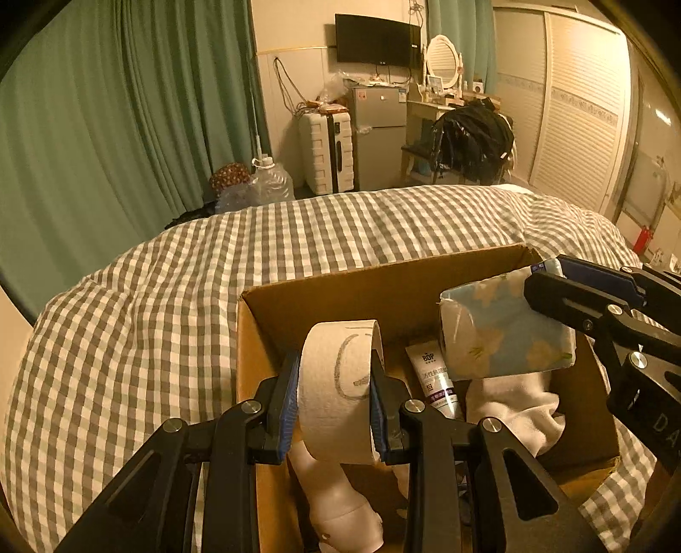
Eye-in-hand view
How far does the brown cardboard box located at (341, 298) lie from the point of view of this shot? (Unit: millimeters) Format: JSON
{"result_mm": 167}
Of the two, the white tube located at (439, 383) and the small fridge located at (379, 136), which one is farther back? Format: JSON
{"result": "small fridge"}
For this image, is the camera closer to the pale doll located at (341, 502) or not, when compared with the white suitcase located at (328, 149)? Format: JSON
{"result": true}
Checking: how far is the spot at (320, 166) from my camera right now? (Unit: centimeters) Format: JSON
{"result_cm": 157.8}
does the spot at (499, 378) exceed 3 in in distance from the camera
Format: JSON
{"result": true}
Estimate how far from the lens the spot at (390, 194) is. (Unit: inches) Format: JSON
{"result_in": 15.2}
